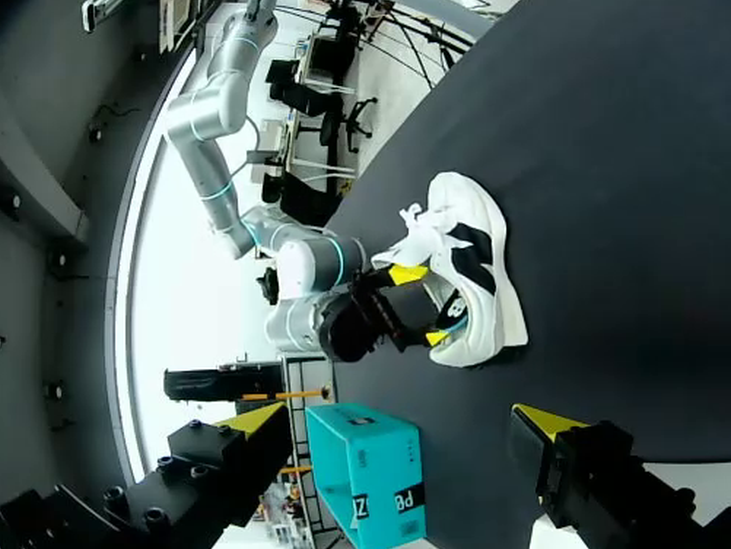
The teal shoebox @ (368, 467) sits 50 cm from the camera.
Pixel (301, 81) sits 362 cm from the camera.
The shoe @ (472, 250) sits 36 cm from the camera.
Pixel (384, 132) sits 266 cm from the camera.
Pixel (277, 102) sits 386 cm from the camera.
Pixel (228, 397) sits 222 cm from the camera.
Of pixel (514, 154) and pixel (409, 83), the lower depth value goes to pixel (514, 154).
